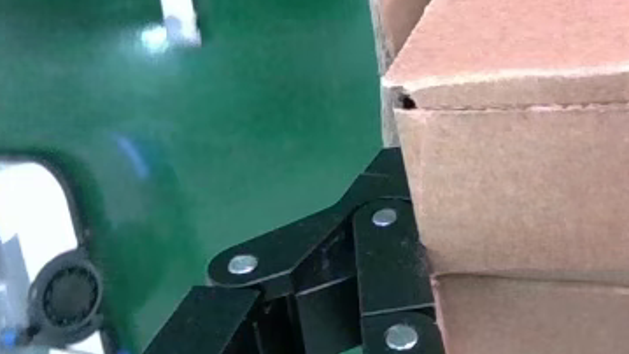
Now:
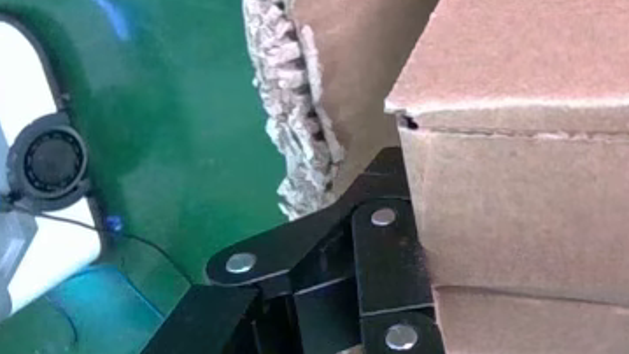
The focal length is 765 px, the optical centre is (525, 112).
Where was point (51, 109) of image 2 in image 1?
[72, 245]
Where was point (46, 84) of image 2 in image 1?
[70, 221]
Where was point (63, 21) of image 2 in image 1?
[88, 161]
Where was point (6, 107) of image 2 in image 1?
[30, 244]
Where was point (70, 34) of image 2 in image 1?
[94, 173]
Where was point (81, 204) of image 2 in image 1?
[94, 337]
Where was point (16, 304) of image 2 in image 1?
out of view
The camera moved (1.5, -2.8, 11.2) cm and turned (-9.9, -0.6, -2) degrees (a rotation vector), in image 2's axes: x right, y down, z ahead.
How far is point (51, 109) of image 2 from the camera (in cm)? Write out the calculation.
Match in image 1: (72, 245)
Lens distortion: small
Corrected for the turn = (72, 245) rotated by (9.9, 0.6, 2) degrees = (87, 96)
Parallax in x = 87 - 51 = 36 px
Pixels from centre = 87 - 525 = -438 px
Depth = (focal length × move right - pixels from centre × move ahead) / parallax = (765 × 1.5 - (-438) × 11.2) / 36 = (1147.5 - (-4905.6)) / 36 = 6053.1 / 36 = 168.1 cm
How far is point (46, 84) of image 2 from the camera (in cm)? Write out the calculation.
Match in image 1: (70, 221)
Lens distortion: small
Corrected for the turn = (70, 221) rotated by (9.9, 0.6, 2) degrees = (83, 72)
Parallax in x = 83 - 46 = 37 px
Pixels from centre = 83 - 525 = -442 px
Depth = (focal length × move right - pixels from centre × move ahead) / parallax = (765 × 1.5 - (-442) × 11.2) / 37 = (1147.5 - (-4950.4)) / 37 = 6097.9 / 37 = 164.8 cm
